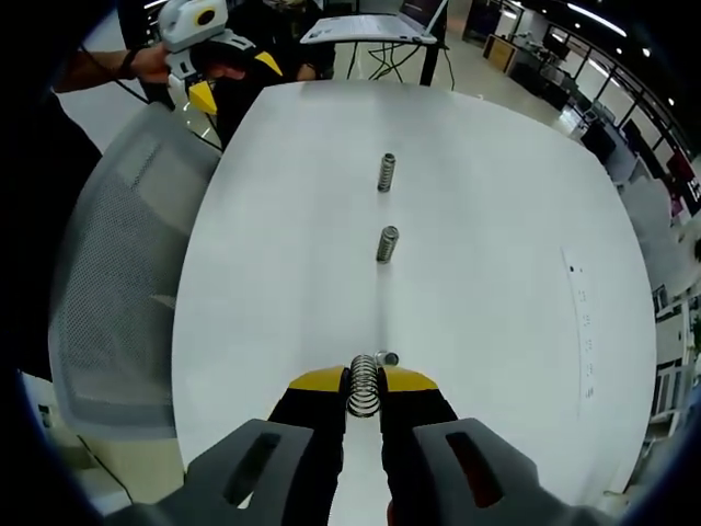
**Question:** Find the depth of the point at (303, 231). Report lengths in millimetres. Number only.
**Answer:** 262

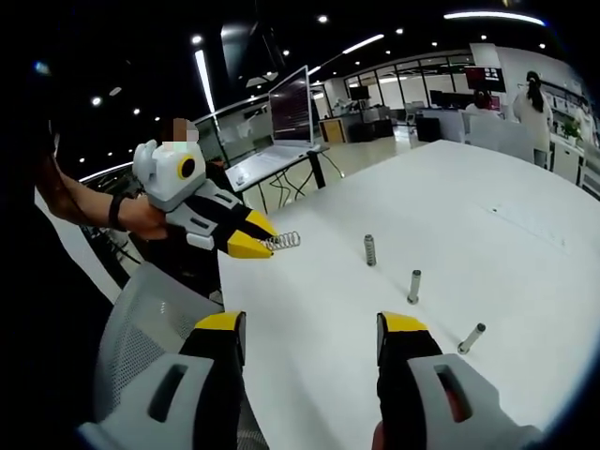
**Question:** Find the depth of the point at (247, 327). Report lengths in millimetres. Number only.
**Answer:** 278

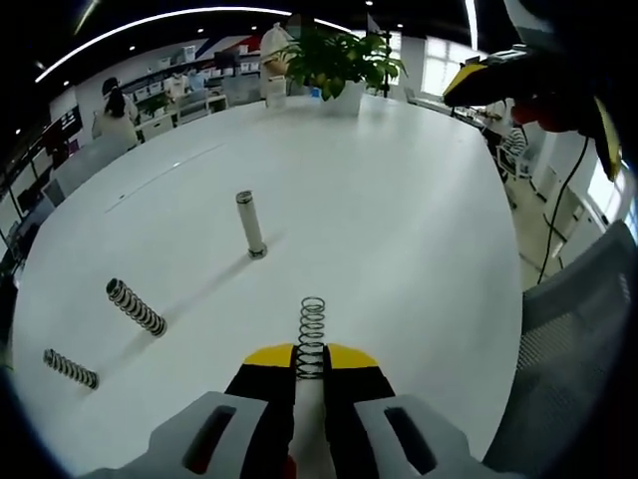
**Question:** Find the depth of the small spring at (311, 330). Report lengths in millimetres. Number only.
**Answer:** 130

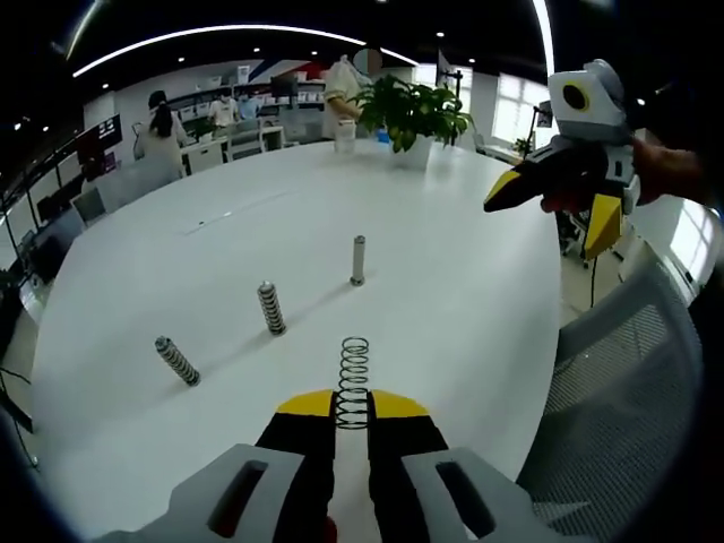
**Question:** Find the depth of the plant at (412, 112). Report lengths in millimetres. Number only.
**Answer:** 574

